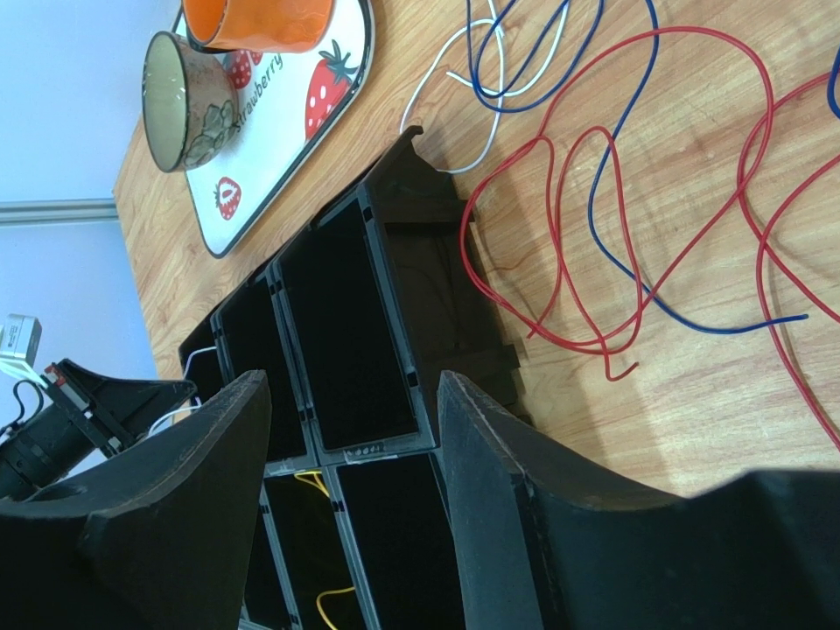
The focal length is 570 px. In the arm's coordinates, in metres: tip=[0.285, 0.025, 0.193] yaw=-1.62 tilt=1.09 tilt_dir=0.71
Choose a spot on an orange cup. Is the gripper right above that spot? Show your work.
Orange cup: at (285, 33)
Going straight down, the gripper lands at: (673, 305)
Offset right in the image ≈ -0.268 m
Offset up in the image ≈ 0.171 m
Image right, in the arm's axes = (cos(yaw), sin(yaw)) = (cos(-1.62), sin(-1.62)) = (-0.049, -0.999)
Image up, in the arm's axes = (-sin(yaw), cos(yaw)) = (0.999, -0.049)
Move = offset right × image right + offset up × image up = -0.268 × (-0.049, -0.999) + 0.171 × (0.999, -0.049) = (0.184, 0.259) m
New position = tip + move = (0.285, 0.025) + (0.184, 0.259) = (0.469, 0.284) m
Length of the move = √(0.184² + 0.259²) = 0.318 m
Lined up (within 0.02 m)? 0.318 ≥ 0.02, so no
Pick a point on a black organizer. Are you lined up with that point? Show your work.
Black organizer: at (359, 316)
Going straight down, the gripper lands at: (673, 305)
Offset right in the image ≈ -0.210 m
Offset up in the image ≈ -0.033 m
Image right, in the arm's axes = (cos(yaw), sin(yaw)) = (cos(-1.62), sin(-1.62)) = (-0.049, -0.999)
Image up, in the arm's axes = (-sin(yaw), cos(yaw)) = (0.999, -0.049)
Move = offset right × image right + offset up × image up = -0.210 × (-0.049, -0.999) + (-0.033) × (0.999, -0.049) = (-0.023, 0.211) m
New position = tip + move = (0.285, 0.025) + (-0.023, 0.211) = (0.262, 0.236) m
Length of the move = √((-0.023)² + 0.211²) = 0.212 m
Lined up (within 0.02 m)? 0.212 ≥ 0.02, so no
